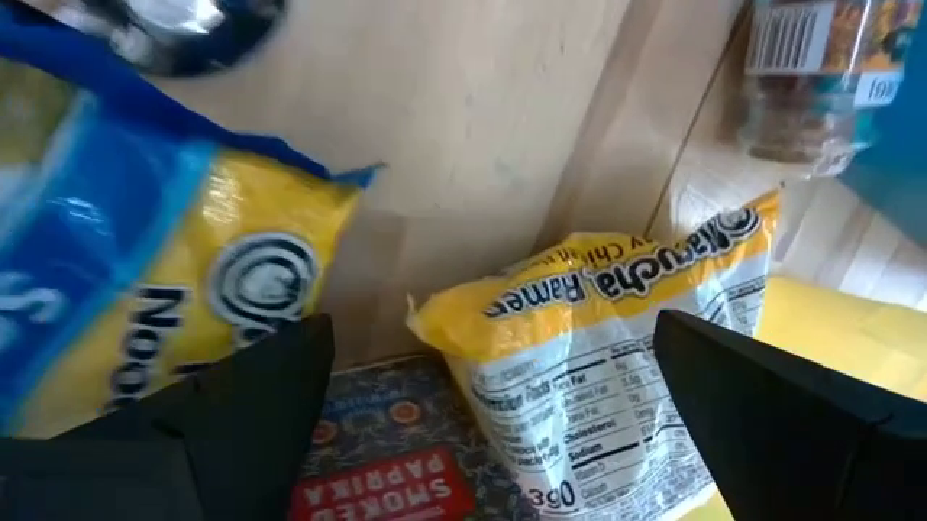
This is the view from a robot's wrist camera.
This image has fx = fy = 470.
sideways offset the blue-and-yellow noodle packet at pixel [171, 217] vs gripper
(a) 0.062 metres to the right
(b) 0.062 metres to the left
b
Estimate the gripper-frame move that brings the fingertips to the small jar at pixel [829, 45].
(a) 0.097 metres to the right, 0.066 metres up, 0.055 metres forward
(b) 0.097 metres to the left, 0.066 metres down, 0.055 metres forward
(c) 0.097 metres to the right, 0.066 metres down, 0.055 metres forward
(d) 0.097 metres to the left, 0.066 metres up, 0.055 metres forward
a
sideways move needed to align with the yellow ramen packet at pixel [539, 330]?
0.009 metres to the right
As viewed from the wrist camera, by how much is the blue-and-yellow noodle packet at pixel [171, 217] above or below the gripper's line?
(a) 0.033 metres up
(b) 0.033 metres down
a
how far is the yellow ramen packet at pixel [539, 330] in front of gripper along the direction its pointing
0.007 metres
